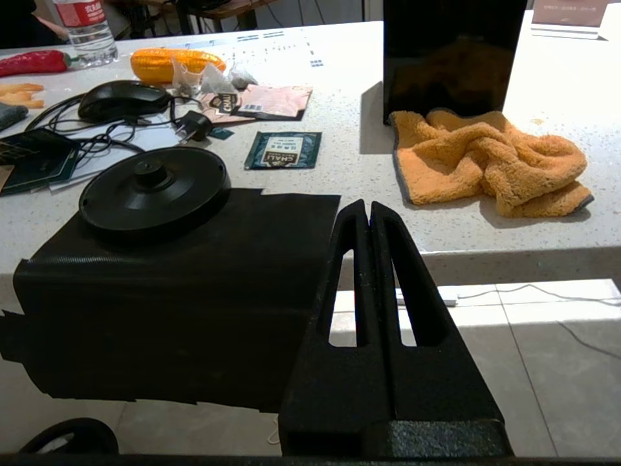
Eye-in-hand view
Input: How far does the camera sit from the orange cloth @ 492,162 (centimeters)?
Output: Its depth is about 35.1 cm.
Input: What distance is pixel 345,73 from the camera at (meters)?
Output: Around 0.607 m.
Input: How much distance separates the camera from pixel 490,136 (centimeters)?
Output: 35.9 cm from the camera.
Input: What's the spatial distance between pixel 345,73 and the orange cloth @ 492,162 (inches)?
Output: I get 12.8 in.
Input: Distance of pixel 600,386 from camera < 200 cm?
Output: yes
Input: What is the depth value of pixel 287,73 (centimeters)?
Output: It's roughly 62.9 cm from the lens.
